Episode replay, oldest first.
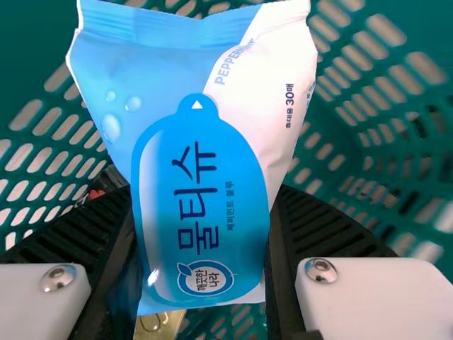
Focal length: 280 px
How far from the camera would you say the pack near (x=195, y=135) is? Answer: Close to 8.9 cm.
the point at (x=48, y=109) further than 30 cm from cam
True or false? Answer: false
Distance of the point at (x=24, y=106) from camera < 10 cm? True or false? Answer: false
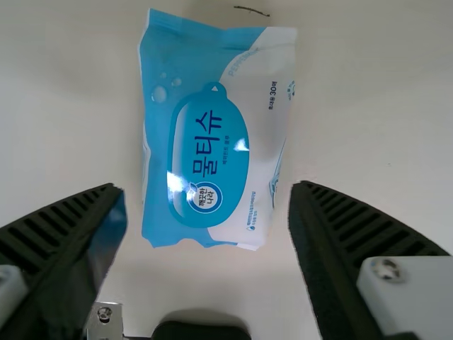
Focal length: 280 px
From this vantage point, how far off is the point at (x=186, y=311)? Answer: Estimated at 24.4 cm.
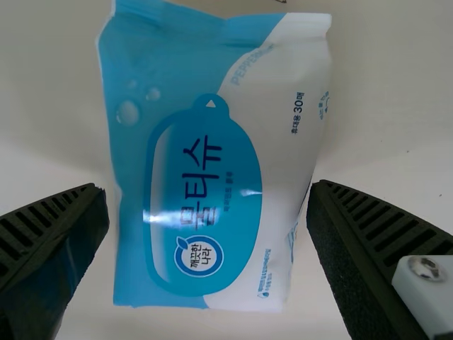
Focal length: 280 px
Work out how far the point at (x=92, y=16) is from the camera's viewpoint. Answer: Roughly 12.5 cm from the viewpoint.
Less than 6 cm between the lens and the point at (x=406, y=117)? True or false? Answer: false
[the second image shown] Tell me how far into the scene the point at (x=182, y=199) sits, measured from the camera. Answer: 15.2 cm, roughly.
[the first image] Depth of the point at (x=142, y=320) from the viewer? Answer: I'd estimate 26.6 cm.
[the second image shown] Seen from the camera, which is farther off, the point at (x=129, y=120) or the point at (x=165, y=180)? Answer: The more distant is the point at (x=129, y=120).
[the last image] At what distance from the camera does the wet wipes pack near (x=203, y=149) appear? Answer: Maybe 9.6 cm.
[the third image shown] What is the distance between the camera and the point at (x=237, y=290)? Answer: Depth: 11.6 cm.
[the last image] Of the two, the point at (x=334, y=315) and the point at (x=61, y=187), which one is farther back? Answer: I think the point at (x=334, y=315).
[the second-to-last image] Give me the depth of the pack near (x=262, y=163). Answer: The camera is 14.9 cm from the pack near (x=262, y=163).
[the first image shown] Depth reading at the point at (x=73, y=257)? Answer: Roughly 7.9 cm.
